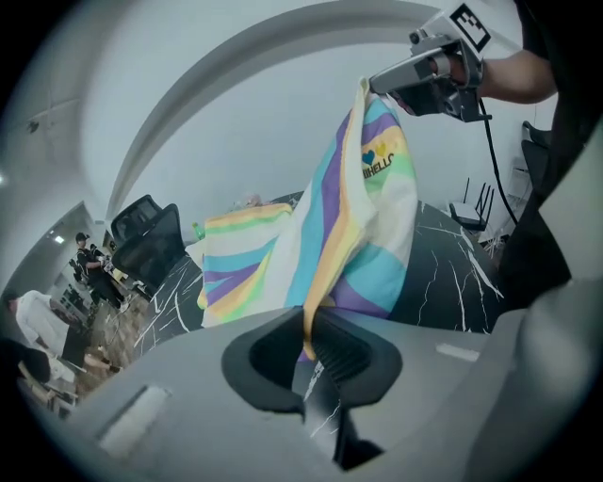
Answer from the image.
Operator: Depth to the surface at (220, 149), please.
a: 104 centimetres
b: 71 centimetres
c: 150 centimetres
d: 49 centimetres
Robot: b
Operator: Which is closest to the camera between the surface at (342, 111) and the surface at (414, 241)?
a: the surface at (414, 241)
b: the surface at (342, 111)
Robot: a
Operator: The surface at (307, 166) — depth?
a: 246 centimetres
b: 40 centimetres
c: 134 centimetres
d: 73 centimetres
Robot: d
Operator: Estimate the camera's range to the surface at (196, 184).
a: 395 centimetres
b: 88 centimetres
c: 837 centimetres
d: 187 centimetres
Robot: b
